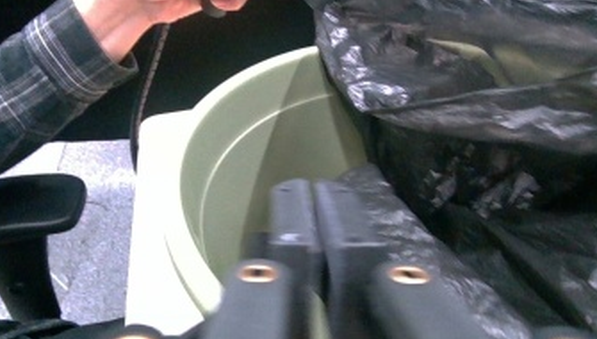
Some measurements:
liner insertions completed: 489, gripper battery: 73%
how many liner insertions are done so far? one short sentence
489 liner insertions have been completed.
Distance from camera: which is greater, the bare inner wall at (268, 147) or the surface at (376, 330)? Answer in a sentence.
That's the bare inner wall at (268, 147).
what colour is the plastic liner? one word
Black
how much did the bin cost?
Can't tell from the photo.
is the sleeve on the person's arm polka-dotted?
No, it's plaid.
